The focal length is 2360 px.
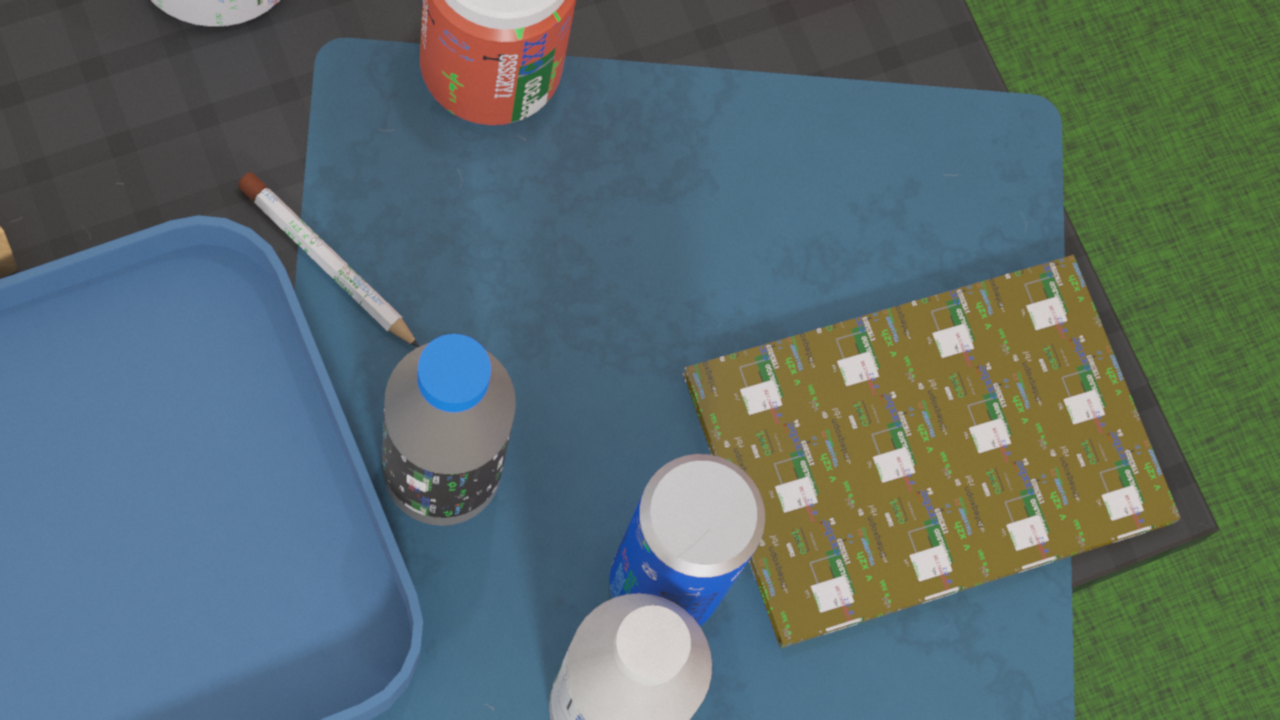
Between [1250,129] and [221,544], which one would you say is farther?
[1250,129]

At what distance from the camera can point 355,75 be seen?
3.857 feet

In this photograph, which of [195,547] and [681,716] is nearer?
[681,716]

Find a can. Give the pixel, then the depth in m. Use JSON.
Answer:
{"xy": [690, 534], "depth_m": 0.983}

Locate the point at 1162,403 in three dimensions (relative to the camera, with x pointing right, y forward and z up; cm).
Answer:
(43.6, 197.0, -3.6)

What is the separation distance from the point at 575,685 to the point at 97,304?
0.31 metres

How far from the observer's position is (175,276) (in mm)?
1129

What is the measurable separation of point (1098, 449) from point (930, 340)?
3.81 inches

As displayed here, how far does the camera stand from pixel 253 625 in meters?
1.08

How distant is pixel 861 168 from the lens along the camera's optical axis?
46.90 inches

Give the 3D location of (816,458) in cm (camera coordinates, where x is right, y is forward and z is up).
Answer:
(8.4, 113.1, -4.7)

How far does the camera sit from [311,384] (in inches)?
44.11

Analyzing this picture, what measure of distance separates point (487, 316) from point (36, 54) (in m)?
0.26

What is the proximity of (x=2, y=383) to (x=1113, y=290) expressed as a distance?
1.14 m

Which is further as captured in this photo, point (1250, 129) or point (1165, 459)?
point (1250, 129)

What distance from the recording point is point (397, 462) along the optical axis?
1042 mm

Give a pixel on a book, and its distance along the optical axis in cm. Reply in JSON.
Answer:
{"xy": [932, 448], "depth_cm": 113.9}

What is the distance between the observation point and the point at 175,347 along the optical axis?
111.9 cm

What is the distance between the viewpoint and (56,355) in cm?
111.1
